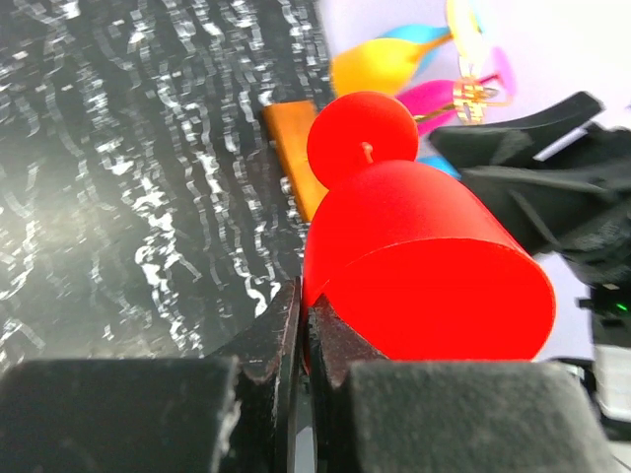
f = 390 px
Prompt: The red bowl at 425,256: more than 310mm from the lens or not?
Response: No

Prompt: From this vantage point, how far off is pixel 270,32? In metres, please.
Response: About 0.711m

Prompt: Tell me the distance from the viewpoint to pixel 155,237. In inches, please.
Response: About 19.1in

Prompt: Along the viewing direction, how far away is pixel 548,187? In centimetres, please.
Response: About 22.9cm

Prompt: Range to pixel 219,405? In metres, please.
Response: About 0.032m

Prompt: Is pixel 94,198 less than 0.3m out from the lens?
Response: No

